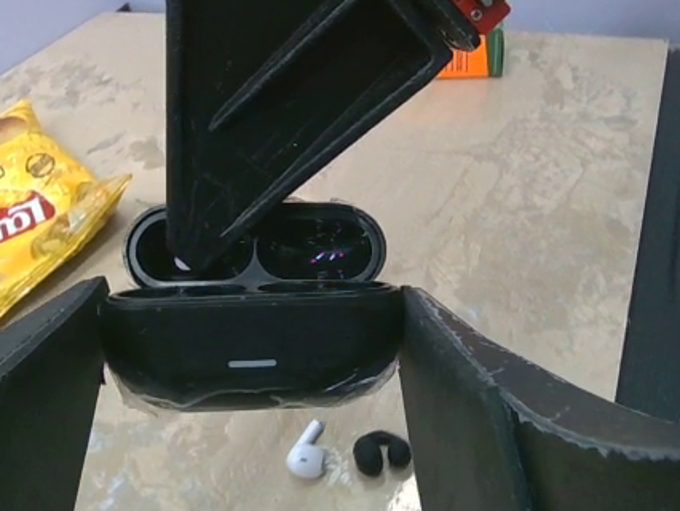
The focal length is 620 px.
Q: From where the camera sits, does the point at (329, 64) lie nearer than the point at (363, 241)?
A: yes
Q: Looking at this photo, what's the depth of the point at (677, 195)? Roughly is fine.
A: 43 cm or so.
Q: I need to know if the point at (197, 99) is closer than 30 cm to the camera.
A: yes
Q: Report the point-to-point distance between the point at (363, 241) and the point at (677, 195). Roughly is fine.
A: Looks like 35 cm.
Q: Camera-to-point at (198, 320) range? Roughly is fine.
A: Roughly 13 cm from the viewpoint.
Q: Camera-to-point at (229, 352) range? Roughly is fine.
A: Somewhere near 13 cm.
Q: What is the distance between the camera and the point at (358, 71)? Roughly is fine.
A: Looks like 14 cm.
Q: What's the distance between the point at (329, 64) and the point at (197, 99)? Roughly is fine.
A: Close to 3 cm.
